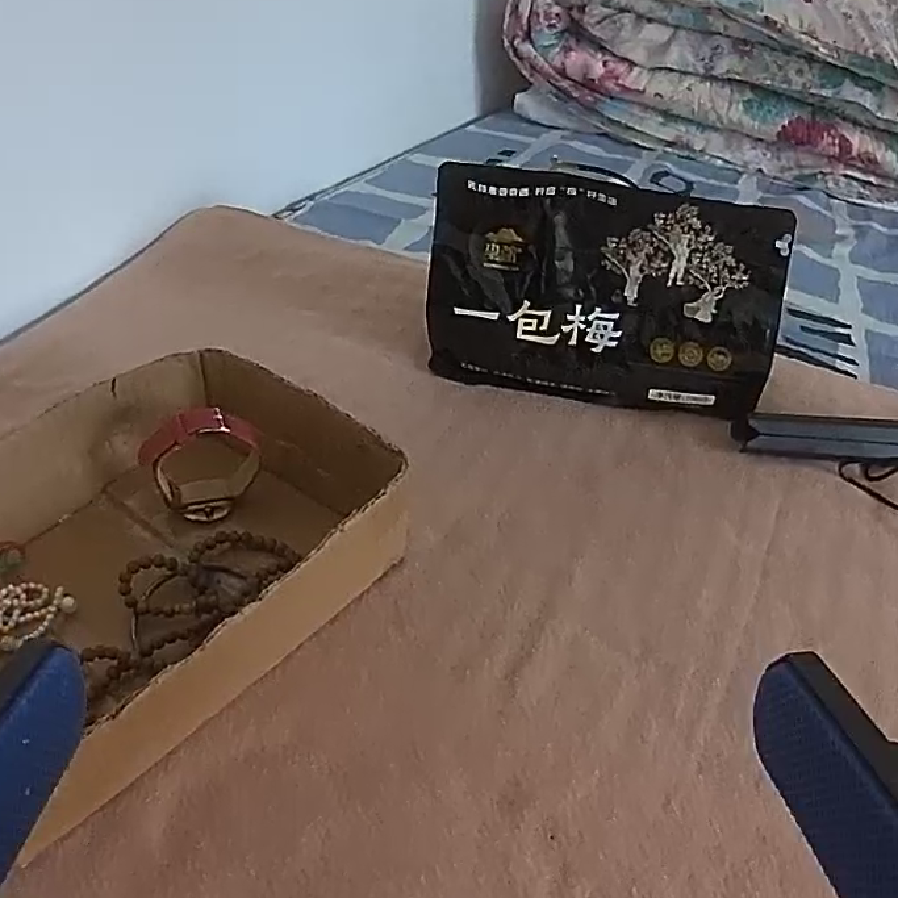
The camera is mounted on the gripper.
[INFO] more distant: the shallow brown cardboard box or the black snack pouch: The black snack pouch.
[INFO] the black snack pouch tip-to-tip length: 233 mm.
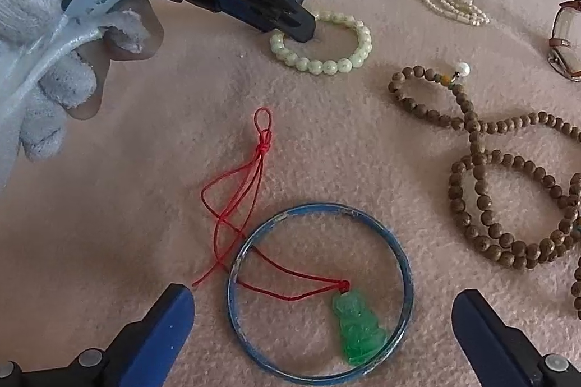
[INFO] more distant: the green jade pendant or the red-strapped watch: The red-strapped watch.
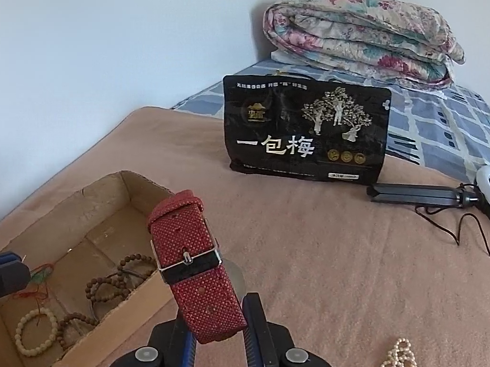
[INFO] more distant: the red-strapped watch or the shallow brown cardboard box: The shallow brown cardboard box.
